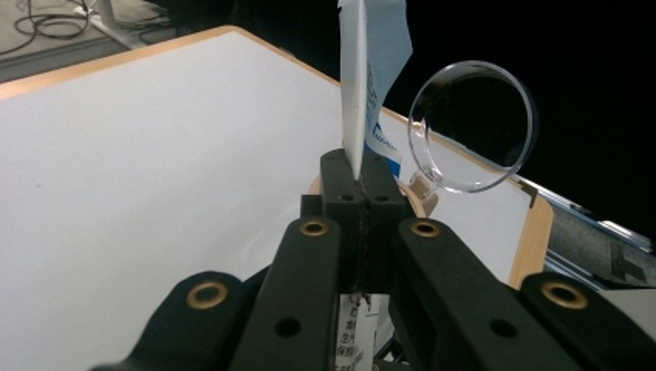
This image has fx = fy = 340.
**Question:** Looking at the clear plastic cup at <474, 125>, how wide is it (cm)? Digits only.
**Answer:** 7.6

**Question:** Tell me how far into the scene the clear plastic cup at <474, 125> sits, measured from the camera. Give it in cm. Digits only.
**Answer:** 20.6

